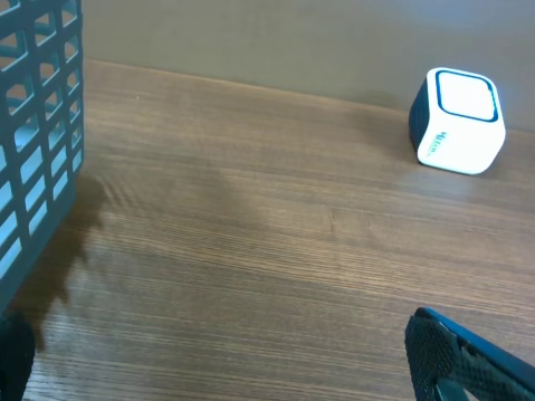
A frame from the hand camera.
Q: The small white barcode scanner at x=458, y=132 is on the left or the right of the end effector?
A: right
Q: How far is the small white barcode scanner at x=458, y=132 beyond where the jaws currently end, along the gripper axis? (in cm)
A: 35 centimeters
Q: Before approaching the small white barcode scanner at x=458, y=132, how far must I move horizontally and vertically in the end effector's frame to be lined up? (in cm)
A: right 28 centimeters; down 4 centimeters
